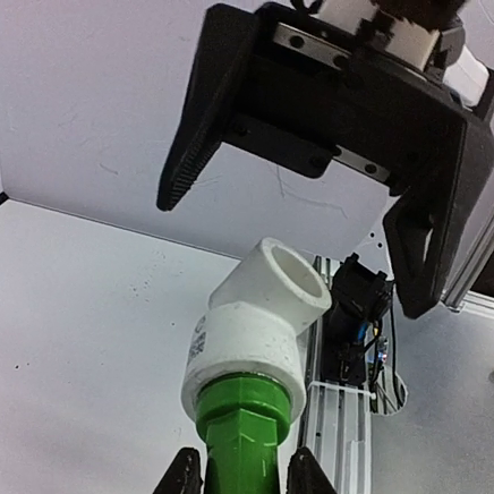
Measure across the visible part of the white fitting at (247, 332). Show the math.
Physical span ≈ 3.2 cm
Edges: (199, 320), (297, 345)
Span in the image = √((297 - 199)² + (345 - 320)²) = 101 px
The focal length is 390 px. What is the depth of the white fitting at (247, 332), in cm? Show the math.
Depth = focal length × physical span / span in the image = 390 × 3.2 / 101 = 12.4 cm
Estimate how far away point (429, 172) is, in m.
0.146
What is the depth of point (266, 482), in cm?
7.5
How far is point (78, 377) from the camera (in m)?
0.471
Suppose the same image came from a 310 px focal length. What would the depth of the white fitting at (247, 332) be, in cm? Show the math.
Depth = focal length × physical span / span in the image = 310 × 3.2 / 101 = 9.8 cm
